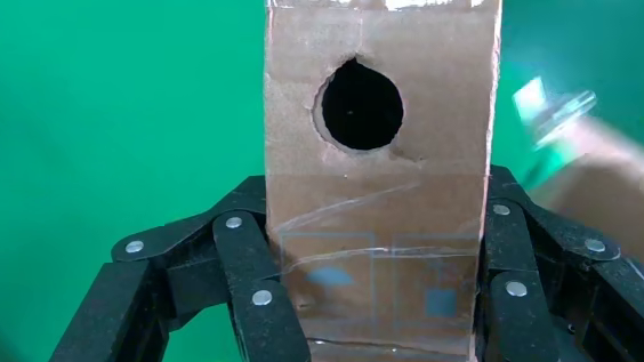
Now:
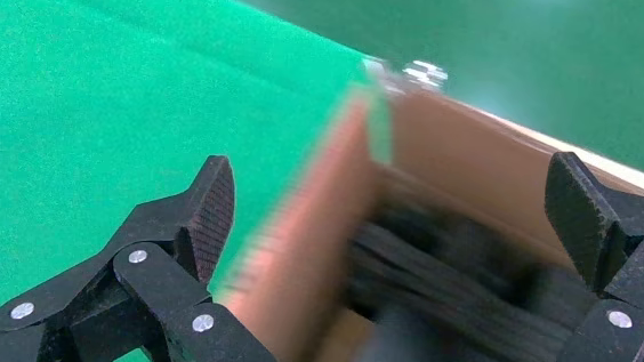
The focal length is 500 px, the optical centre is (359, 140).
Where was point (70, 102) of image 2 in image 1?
[225, 66]
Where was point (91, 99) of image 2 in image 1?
[245, 66]
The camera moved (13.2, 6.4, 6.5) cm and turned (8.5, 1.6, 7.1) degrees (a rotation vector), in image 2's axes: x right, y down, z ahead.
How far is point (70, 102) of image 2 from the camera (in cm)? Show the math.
In image 1: (225, 66)
Lens distortion: small
Corrected for the turn = (225, 66) rotated by (-8.5, -1.6, -7.1) degrees = (208, 158)
Shift in x = 208 − 70 = 138 px
Pixels from centre = 208 − 359 = -151 px
Depth = (focal length × move right − pixels from centre × move ahead) / shift = (500 × 13.2 − (-151) × 6.5) / 138 = (6600 − (-981.5)) / 138 = 7581.5 / 138 = 54.9 cm
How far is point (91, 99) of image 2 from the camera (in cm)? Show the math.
In image 1: (245, 66)
Lens distortion: small
Corrected for the turn = (245, 66) rotated by (-8.5, -1.6, -7.1) degrees = (228, 156)
Shift in x = 228 − 91 = 137 px
Pixels from centre = 228 − 359 = -131 px
Depth = (focal length × move right − pixels from centre × move ahead) / shift = (500 × 13.2 − (-131) × 6.5) / 137 = (6600 − (-851.5)) / 137 = 7451.5 / 137 = 54.4 cm
